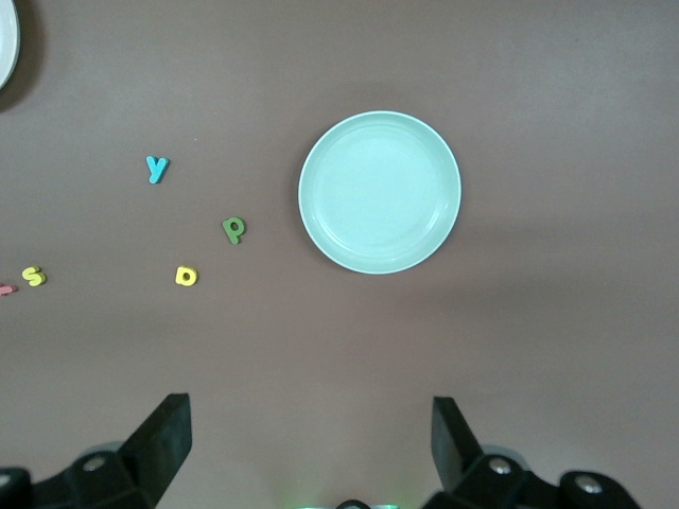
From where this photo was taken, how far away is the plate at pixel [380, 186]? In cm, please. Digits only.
51.8
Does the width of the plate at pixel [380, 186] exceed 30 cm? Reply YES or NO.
NO
